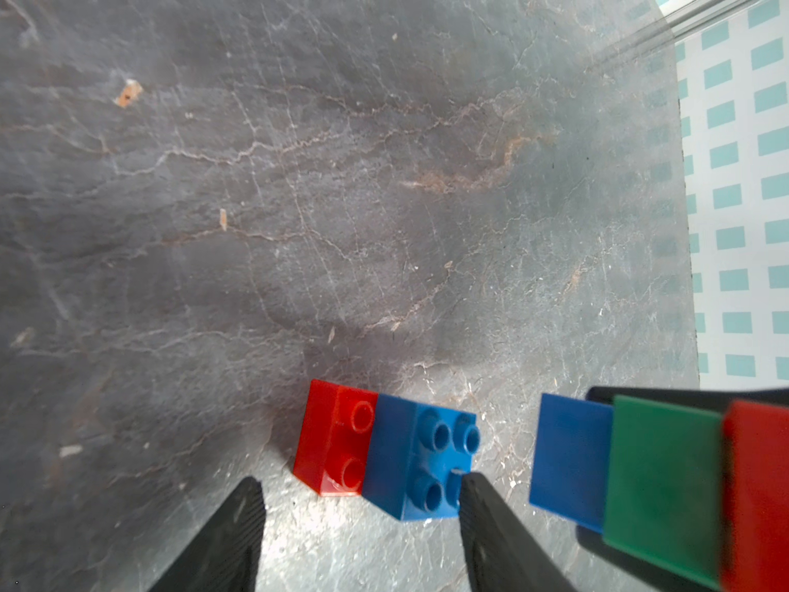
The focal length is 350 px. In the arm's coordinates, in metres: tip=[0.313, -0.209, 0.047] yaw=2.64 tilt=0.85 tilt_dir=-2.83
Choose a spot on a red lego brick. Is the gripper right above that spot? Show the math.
Red lego brick: pixel (335, 437)
Spot straight below the gripper: (326, 479)
Gap right in the picture: about 0.004 m
Gap up in the picture: about 0.012 m
Picture right, in the arm's axes = (cos(yaw), sin(yaw)) = (cos(2.64), sin(2.64)) = (-0.877, 0.481)
Picture up, in the arm's axes = (-sin(yaw), cos(yaw)) = (-0.481, -0.877)
Move = gap right * picture right + gap up * picture up = 0.004 * (-0.877, 0.481) + 0.012 * (-0.481, -0.877) = (-0.009, -0.009) m
New position = tip + move = (0.313, -0.209) + (-0.009, -0.009) = (0.304, -0.218) m
Distance to move = sqrt((-0.009)^2 + (-0.009)^2) = 0.013 m
Lined up (within 0.02 m)? 0.013 < 0.02, so yes
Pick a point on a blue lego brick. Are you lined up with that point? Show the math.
Blue lego brick: pixel (420, 464)
Spot straight below the gripper: (326, 479)
Gap right in the picture: about 0.021 m
Gap up in the picture: about 0.006 m
Picture right, in the arm's axes = (cos(yaw), sin(yaw)) = (cos(2.64), sin(2.64)) = (-0.877, 0.481)
Picture up, in the arm's axes = (-sin(yaw), cos(yaw)) = (-0.481, -0.877)
Move = gap right * picture right + gap up * picture up = 0.021 * (-0.877, 0.481) + 0.006 * (-0.481, -0.877) = (-0.021, 0.005) m
New position = tip + move = (0.313, -0.209) + (-0.021, 0.005) = (0.292, -0.204) m
Distance to move = sqrt((-0.021)^2 + 0.005^2) = 0.022 m
Lined up (within 0.02 m)? 0.022 >= 0.02, so no
